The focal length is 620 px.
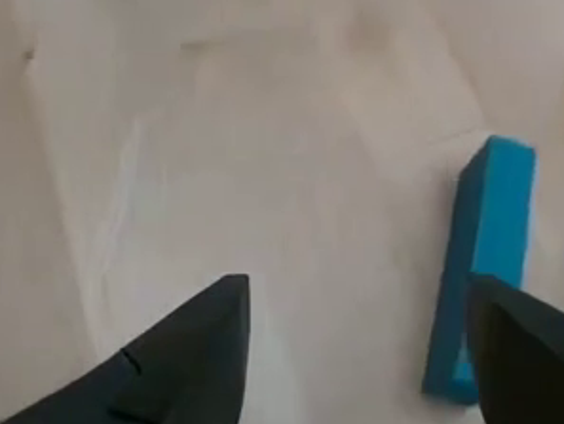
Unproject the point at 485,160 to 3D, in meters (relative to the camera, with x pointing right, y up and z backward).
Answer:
(0.058, 0.015, -0.175)

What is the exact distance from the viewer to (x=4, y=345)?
6.14 inches

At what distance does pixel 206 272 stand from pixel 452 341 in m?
0.07

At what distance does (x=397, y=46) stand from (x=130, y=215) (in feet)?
0.36

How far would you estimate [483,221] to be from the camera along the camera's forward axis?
0.17 metres

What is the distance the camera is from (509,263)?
16.1cm

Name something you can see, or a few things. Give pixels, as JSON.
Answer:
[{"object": "teal bar", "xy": [477, 265]}]

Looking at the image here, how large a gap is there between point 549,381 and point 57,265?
0.13 meters

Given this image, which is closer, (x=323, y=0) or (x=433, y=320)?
(x=433, y=320)

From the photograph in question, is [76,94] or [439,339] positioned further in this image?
[76,94]

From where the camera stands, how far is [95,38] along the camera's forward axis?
19.7 cm

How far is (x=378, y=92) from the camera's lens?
8.05 inches

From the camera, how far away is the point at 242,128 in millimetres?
191

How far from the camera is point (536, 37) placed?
0.742 ft

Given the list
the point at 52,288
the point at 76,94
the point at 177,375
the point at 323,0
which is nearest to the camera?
the point at 177,375

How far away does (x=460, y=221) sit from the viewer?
17.9 centimetres

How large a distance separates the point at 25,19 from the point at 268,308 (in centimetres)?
12.0

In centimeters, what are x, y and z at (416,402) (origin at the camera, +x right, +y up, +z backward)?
(3.6, -5.0, -16.4)
